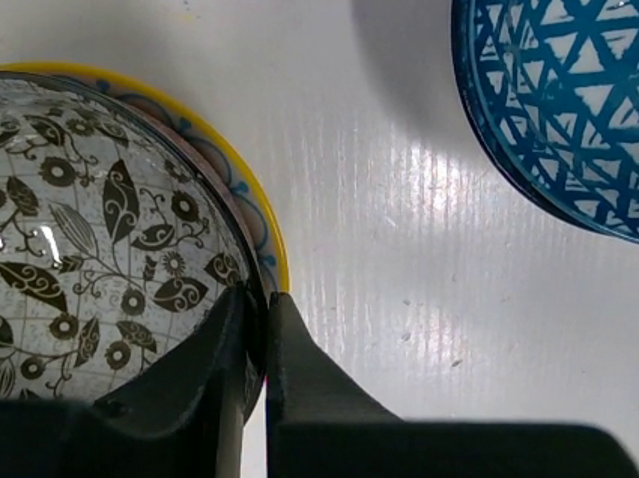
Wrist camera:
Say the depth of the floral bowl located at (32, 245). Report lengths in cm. 18.5 cm.
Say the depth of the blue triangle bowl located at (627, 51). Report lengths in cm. 18.6 cm.
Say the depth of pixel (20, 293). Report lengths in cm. 18.6 cm.
